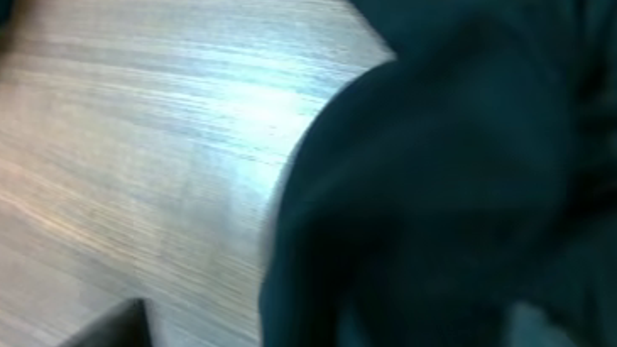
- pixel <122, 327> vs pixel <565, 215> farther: Pixel <565, 215>
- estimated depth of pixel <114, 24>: 44.4 centimetres
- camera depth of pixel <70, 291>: 42.1 centimetres
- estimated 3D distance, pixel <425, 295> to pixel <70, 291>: 27.8 centimetres
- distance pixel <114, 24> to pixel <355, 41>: 21.7 centimetres
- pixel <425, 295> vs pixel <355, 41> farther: Pixel <355, 41>
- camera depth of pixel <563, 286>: 24.0 centimetres
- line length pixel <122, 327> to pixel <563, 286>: 21.2 centimetres
